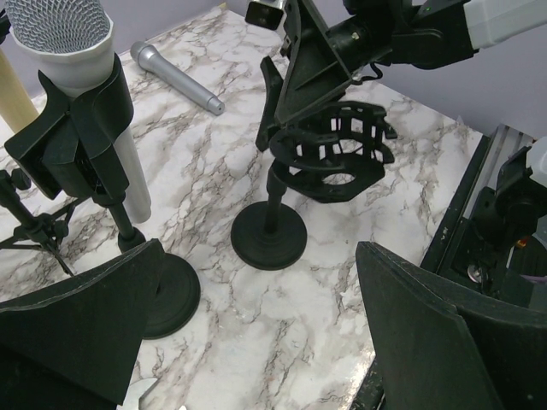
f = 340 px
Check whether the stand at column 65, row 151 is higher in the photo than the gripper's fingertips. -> Yes.
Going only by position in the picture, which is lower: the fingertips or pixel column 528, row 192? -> The fingertips.
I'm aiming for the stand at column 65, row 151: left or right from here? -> Left.
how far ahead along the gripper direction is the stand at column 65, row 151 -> 6 cm.
